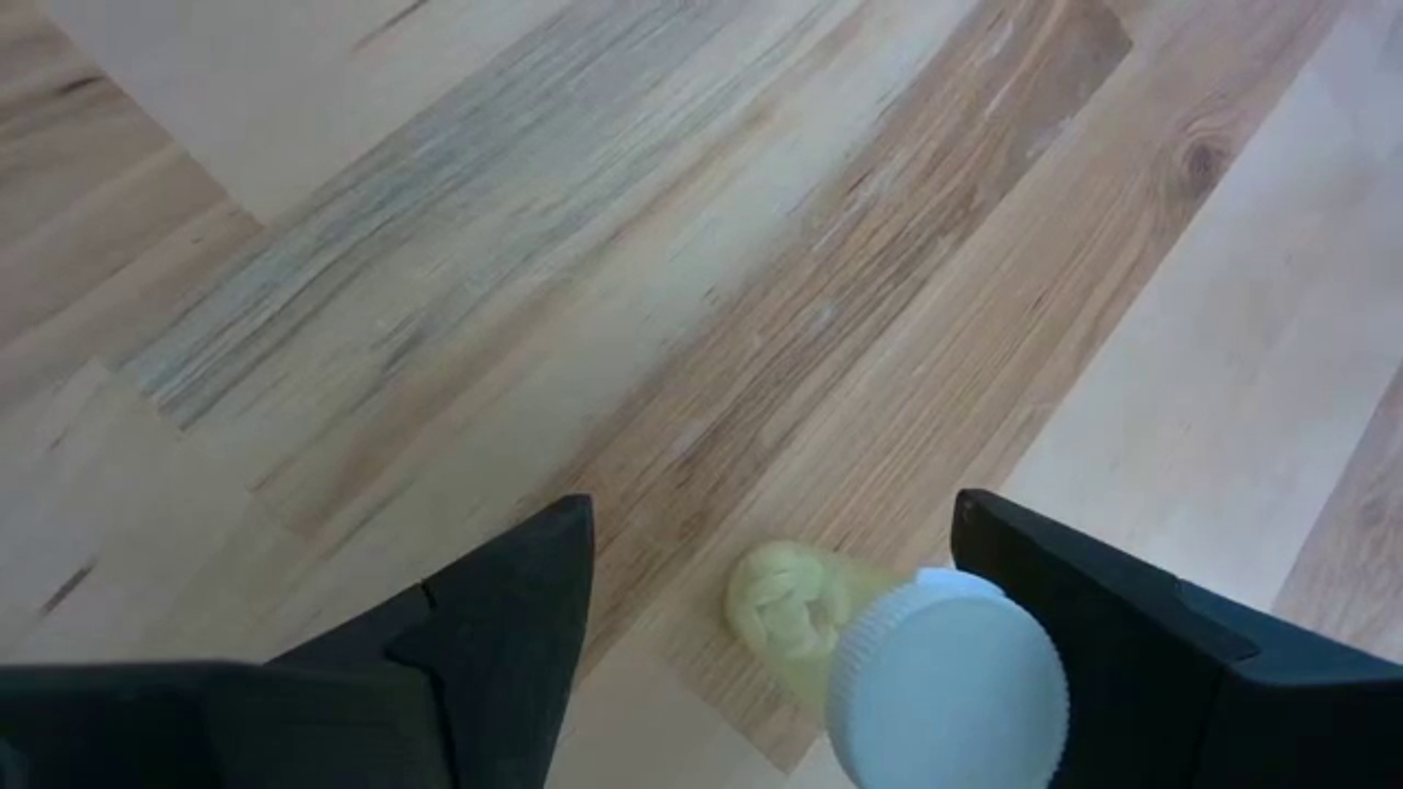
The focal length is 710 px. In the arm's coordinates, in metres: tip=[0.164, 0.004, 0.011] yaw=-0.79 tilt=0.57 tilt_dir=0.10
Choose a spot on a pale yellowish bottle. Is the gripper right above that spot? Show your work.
Pale yellowish bottle: at (891, 656)
Spot straight below the gripper: (715, 515)
Error right in the image ≈ -0.011 m (measured parallel to the ground, though from here the point appears right of the landing spot)
Error up in the image ≈ -0.009 m
Image right, in the arm's axes = (cos(yaw), sin(yaw)) = (cos(-0.79), sin(-0.79)) = (0.704, -0.710)
Image up, in the arm's axes = (-sin(yaw), cos(yaw)) = (0.710, 0.704)
Move = error right * image right + error up * image up = -0.011 * (0.704, -0.710) + (-0.009) * (0.710, 0.704) = (-0.014, 0.001) m
New position = tip + move = (0.164, 0.004) + (-0.014, 0.001) = (0.150, 0.005) m
Distance to move = sqrt((-0.014)^2 + 0.001^2) = 0.014 m
Lined up (within 0.02 m)? 0.014 < 0.02, so yes
